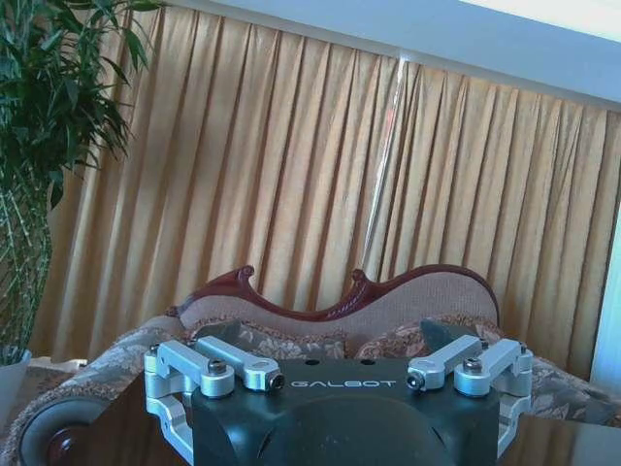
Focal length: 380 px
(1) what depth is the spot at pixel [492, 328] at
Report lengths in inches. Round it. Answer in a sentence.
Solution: The z-distance from the camera to the spot at pixel [492, 328] is 70 inches.
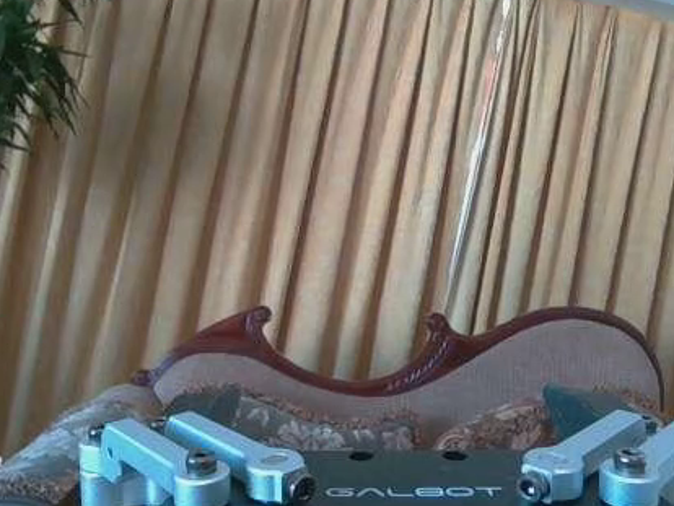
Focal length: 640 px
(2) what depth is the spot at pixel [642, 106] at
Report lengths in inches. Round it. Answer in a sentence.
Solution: The z-distance from the camera to the spot at pixel [642, 106] is 106 inches.
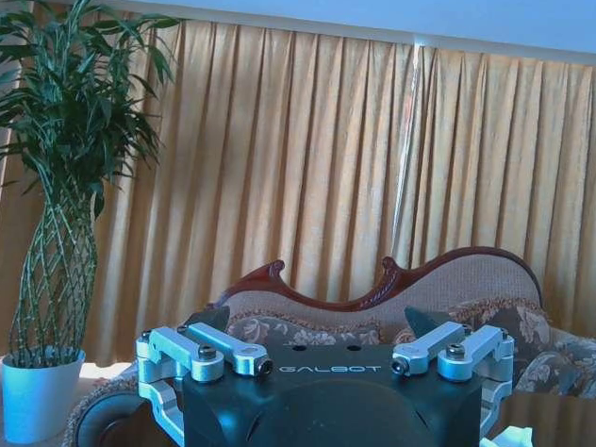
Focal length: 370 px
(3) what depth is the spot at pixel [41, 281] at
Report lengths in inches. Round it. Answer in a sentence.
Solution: The z-distance from the camera to the spot at pixel [41, 281] is 66 inches.
